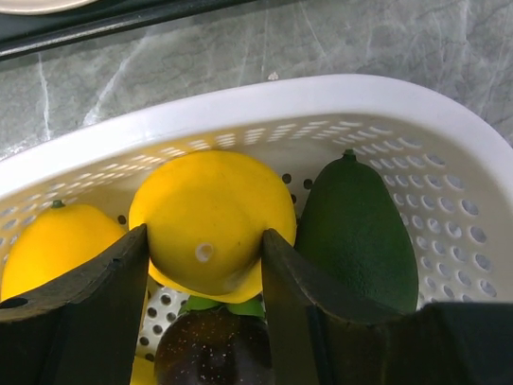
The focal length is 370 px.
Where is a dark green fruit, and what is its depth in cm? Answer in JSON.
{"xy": [352, 233], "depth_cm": 16.3}
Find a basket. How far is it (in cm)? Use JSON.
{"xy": [440, 159], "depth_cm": 13.1}
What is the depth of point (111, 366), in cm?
9.4
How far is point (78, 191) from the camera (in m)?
0.172
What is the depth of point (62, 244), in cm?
16.1
